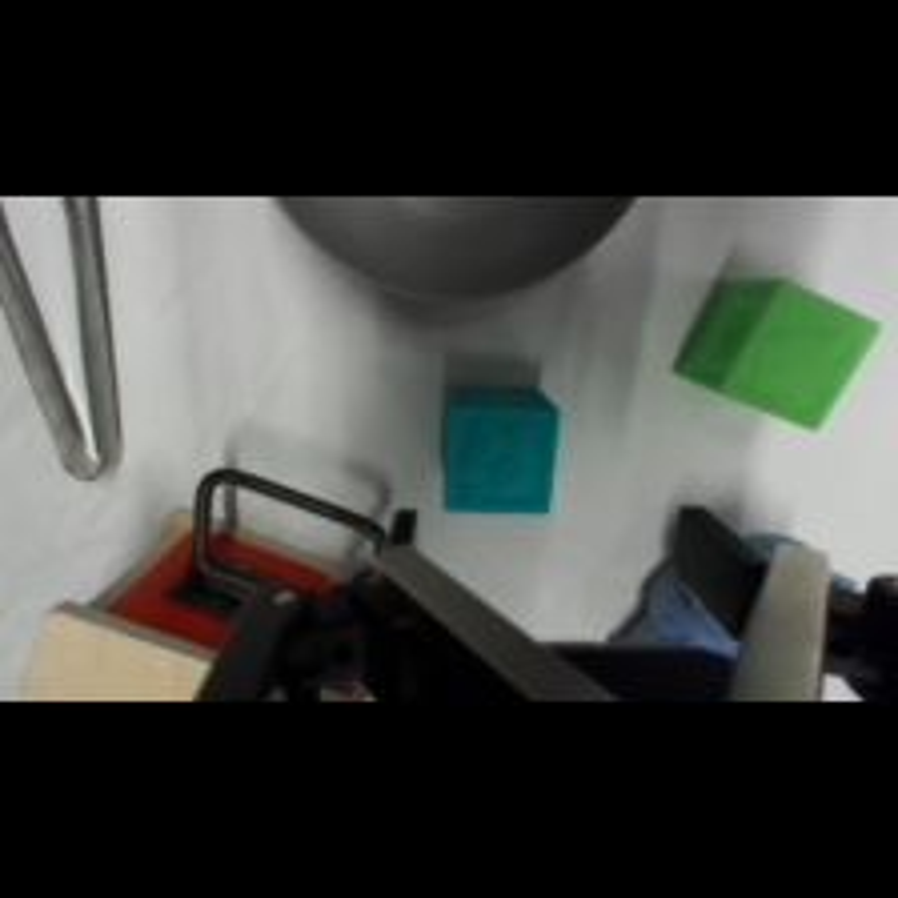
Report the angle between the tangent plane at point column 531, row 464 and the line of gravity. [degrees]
89 deg
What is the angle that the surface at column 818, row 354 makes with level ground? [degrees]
1 deg
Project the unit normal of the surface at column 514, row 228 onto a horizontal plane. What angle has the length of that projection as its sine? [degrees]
49 deg
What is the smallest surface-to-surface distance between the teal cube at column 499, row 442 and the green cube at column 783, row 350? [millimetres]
75 mm
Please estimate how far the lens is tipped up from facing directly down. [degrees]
17 deg
